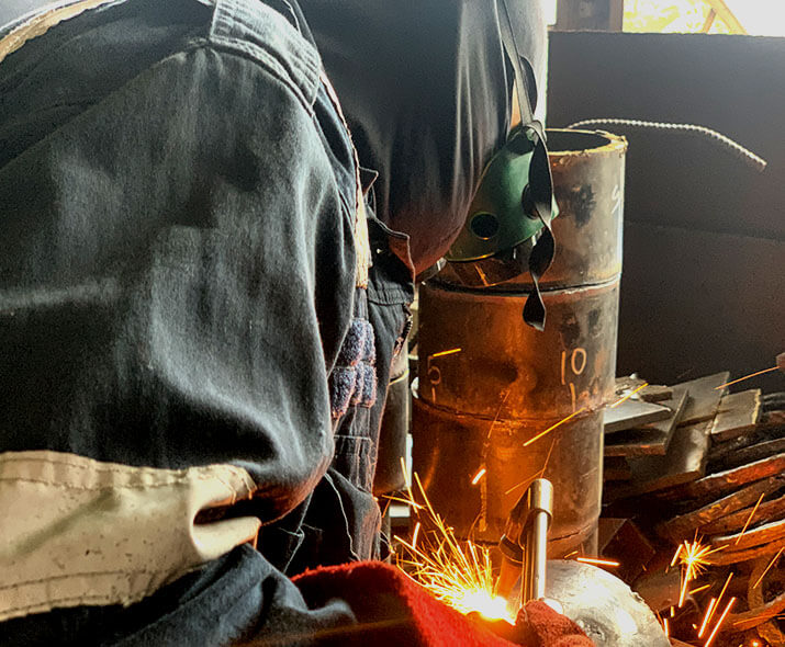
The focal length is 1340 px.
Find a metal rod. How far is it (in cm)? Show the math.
Pixel: (536, 540)
Edges: (530, 599), (541, 478)
Apparent size = √((541 − 530)² + (599 − 478)²) = 121 px
Actual size ≈ 12.5 cm
Distance from the camera = focal length × actual size / apparent size = 1340 × 12.5 / 121 = 138.4 cm
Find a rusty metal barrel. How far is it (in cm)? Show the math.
Pixel: (524, 371)
Edges: (478, 538), (596, 134)
Apparent size = √((596 − 478)² + (538 − 134)²) = 421 px
Actual size ≈ 65.0 cm
Distance from the camera = focal length × actual size / apparent size = 1340 × 65.0 / 421 = 206.9 cm
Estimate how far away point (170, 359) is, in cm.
100.6
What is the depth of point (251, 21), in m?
1.07
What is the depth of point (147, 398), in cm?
99.8
